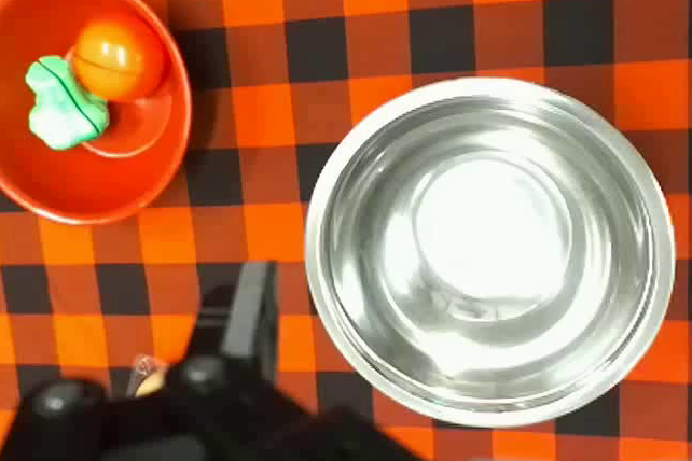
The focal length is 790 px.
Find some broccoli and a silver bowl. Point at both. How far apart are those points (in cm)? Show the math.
Broccoli: pixel (65, 103), depth ~ 50.7 cm
Silver bowl: pixel (490, 242), depth ~ 50.2 cm
Gap in the image plane ~ 28.6 cm
Depth gap = 50.7 - 50.2 = 0.5 cm
Total distance = sqrt(gap in the image plane**2 + depth gap**2) = sqrt(28.6**2 + 0.5**2) = 28.6 cm
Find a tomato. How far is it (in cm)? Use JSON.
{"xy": [120, 57], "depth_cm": 49.7}
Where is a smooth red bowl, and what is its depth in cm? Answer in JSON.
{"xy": [30, 163], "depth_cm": 53.0}
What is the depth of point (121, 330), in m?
0.59
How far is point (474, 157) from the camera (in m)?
0.49
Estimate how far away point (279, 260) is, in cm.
54.5
